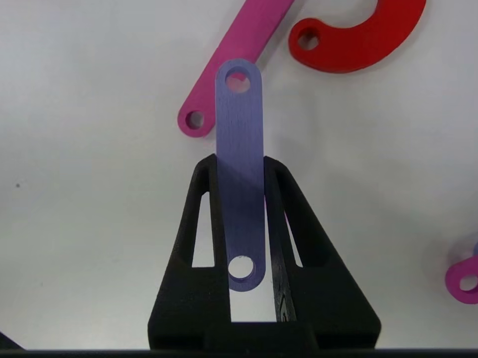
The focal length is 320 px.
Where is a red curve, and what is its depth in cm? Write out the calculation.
Location: (348, 39)
Endpoints: (291, 54), (418, 22)
Apparent size = √((418 − 291)² + (54 − 22)²) = 131 px
Real size ≈ 5.5 cm
Depth = focal length × real size ÷ apparent size = 320 × 5.5 ÷ 131 = 13.4 cm
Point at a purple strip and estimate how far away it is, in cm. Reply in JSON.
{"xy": [240, 149], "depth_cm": 11.7}
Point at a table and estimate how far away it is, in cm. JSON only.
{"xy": [24, 149], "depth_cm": 17.2}
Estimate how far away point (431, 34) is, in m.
0.14
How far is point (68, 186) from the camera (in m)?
0.17
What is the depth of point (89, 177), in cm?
17.0
